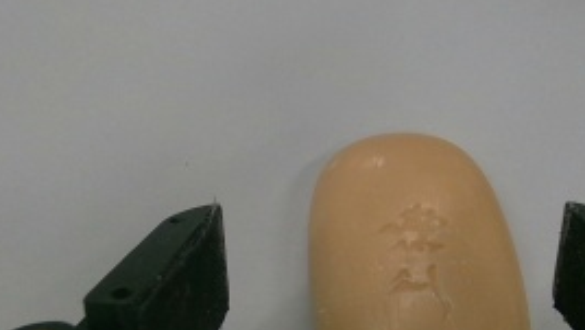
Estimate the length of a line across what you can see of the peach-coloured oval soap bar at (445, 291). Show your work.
Actual size ≈ 5.6 cm
Opposite edges: (314, 313), (521, 280)
Size in pixels = sqrt((521 - 314)^2 + (313 - 280)^2) = 210 px
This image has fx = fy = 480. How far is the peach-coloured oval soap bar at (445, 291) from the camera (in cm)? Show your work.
Distance from the camera = focal length * actual size / size in pixels = 480 * 5.6 / 210 = 12.8 cm
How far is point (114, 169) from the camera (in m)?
0.165
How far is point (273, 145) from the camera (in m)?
0.169
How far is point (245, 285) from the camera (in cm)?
14.7
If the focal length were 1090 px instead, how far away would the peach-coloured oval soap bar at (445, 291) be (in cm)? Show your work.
Distance from the camera = focal length * actual size / size in pixels = 1090 * 5.6 / 210 = 29.1 cm
